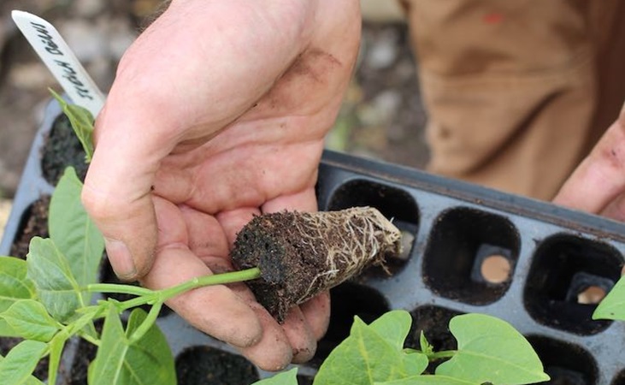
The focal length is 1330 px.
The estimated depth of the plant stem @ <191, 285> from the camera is 42.1 cm.
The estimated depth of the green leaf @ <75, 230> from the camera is 45.3 cm.
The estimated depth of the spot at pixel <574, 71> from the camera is 67.4 cm.
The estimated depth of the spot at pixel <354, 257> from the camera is 46.2 cm.
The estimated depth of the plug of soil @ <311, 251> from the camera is 45.0 cm.
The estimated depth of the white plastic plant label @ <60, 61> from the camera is 46.2 cm.
